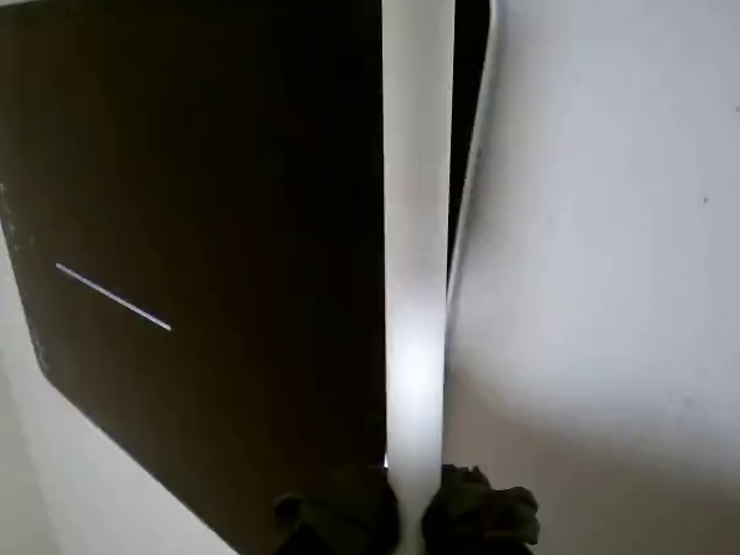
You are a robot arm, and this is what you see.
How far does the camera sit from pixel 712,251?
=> around 0.057 meters
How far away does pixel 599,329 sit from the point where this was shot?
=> around 0.066 meters
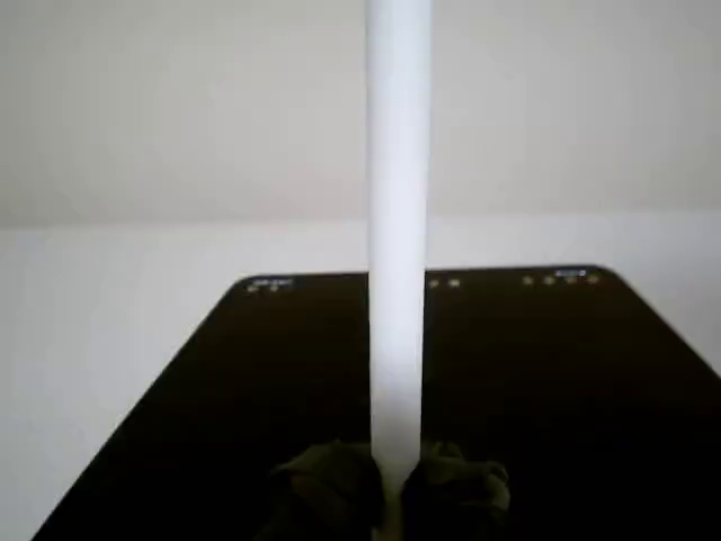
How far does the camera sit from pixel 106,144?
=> around 0.372 meters
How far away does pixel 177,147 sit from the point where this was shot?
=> around 0.364 meters
